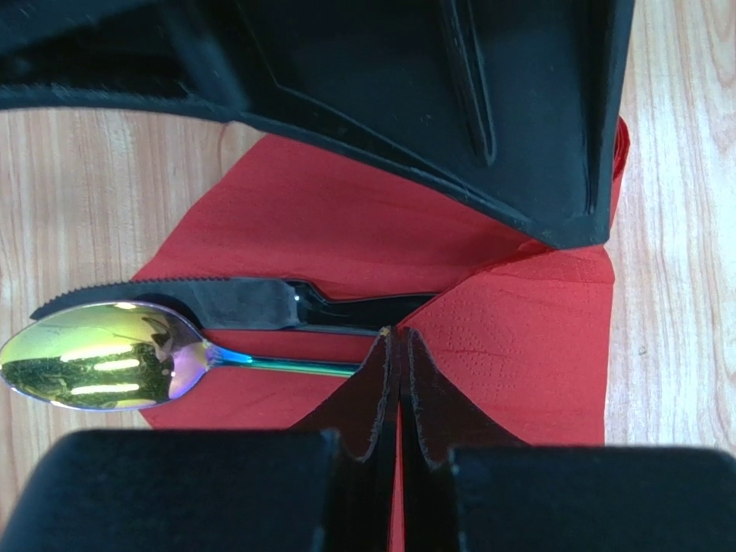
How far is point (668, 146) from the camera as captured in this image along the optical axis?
0.157 meters

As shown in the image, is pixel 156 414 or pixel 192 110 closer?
pixel 192 110

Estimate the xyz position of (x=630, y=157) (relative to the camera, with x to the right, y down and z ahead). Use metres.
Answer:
(0.088, -0.040, 0.160)

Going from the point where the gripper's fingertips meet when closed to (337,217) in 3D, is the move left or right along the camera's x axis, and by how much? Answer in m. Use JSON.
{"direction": "left", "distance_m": 0.021}

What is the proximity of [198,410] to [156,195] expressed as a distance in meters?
0.084

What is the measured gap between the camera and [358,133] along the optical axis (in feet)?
0.298

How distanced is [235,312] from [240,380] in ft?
0.088

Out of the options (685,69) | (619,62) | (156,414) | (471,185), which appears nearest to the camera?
(619,62)

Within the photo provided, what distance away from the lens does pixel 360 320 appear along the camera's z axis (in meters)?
0.178

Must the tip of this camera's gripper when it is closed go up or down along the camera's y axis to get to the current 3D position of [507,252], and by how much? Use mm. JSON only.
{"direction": "up", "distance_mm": 28}

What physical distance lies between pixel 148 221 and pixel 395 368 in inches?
5.23

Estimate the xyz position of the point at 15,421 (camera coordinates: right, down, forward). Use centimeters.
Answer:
(-14.6, 6.0, 21.5)

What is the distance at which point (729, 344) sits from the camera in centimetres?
15.6

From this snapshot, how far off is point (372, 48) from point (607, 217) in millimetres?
58

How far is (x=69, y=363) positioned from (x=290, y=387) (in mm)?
74

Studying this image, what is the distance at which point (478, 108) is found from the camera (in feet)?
0.278

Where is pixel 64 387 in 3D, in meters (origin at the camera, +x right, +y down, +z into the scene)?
(-0.102, 0.037, 0.173)

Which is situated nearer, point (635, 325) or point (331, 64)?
point (331, 64)

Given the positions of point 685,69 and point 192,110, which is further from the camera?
point 685,69

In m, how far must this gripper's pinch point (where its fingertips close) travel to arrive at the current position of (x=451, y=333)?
0.031

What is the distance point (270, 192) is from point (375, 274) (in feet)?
0.161

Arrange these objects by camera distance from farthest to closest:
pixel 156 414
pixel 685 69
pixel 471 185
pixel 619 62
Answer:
pixel 156 414
pixel 685 69
pixel 471 185
pixel 619 62

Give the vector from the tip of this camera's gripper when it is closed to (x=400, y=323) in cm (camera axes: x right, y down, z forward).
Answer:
(0.2, -0.4, 2.6)

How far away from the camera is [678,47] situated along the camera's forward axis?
0.510 ft

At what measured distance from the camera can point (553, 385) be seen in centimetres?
16.7

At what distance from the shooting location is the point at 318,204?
182 millimetres

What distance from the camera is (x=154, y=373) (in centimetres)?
17.6
